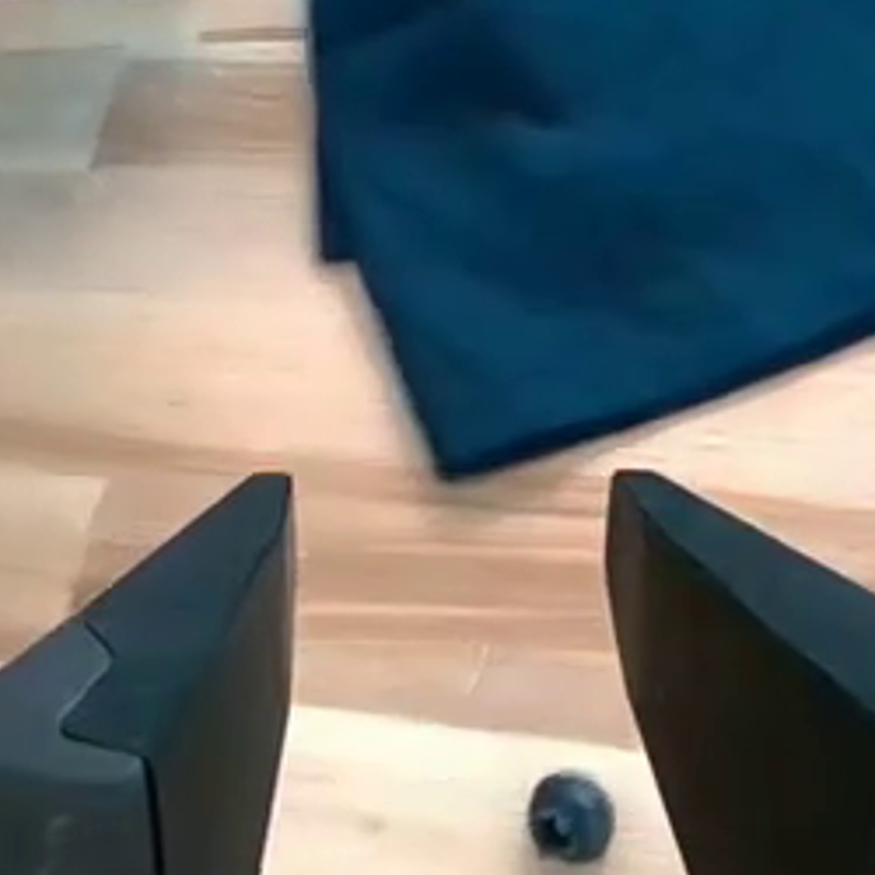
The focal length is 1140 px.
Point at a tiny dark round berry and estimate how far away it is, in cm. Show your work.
Position in the image: (572, 813)
Edge pixels: (572, 771), (572, 862)
Apparent size = 862 - 771 = 91 px
Actual size ~ 1.5 cm
Depth = focal length * actual size / apparent size = 1140 * 1.5 / 91 = 18.8 cm
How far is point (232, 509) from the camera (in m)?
0.096
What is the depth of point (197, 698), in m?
0.067
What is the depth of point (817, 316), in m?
0.240
